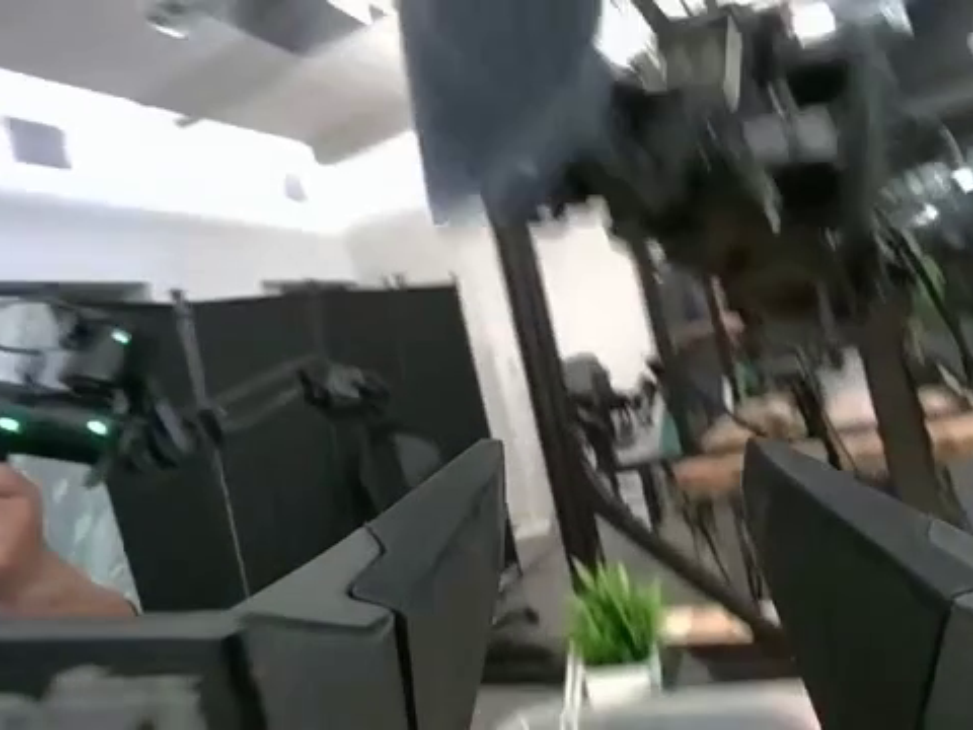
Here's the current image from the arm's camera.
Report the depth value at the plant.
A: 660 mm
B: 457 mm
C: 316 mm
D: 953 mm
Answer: A
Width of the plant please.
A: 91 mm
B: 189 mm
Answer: A
